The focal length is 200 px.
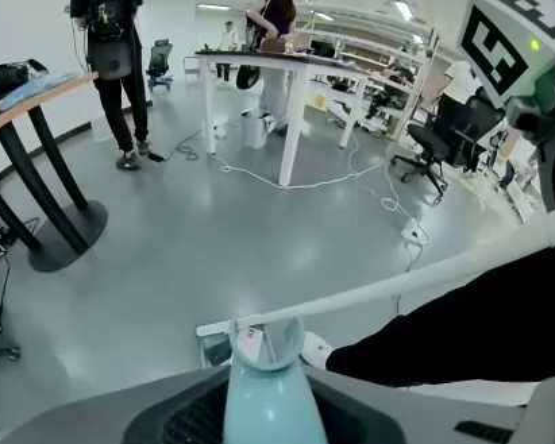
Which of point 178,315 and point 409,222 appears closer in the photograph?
point 178,315

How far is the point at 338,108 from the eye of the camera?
9.870ft

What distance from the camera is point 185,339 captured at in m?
0.626

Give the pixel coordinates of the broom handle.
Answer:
(465, 269)

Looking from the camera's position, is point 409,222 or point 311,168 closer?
point 409,222

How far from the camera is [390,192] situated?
1.733 metres

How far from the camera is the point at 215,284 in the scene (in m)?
0.825

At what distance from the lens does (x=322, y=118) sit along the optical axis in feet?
10.371

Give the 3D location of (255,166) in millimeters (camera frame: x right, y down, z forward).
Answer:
(-167, -443, 1634)

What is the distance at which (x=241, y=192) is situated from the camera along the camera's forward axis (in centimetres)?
135.0

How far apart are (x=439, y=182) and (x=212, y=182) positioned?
247.1cm

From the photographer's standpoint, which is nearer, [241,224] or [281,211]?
[241,224]

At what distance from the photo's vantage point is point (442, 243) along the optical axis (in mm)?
1367

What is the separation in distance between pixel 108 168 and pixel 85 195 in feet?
1.261

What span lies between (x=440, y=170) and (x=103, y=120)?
13.322 feet

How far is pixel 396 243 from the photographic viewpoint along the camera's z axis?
1242 millimetres

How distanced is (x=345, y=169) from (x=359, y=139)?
111.6 cm

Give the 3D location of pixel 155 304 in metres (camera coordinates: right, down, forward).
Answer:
(-0.503, 0.323, 0.706)
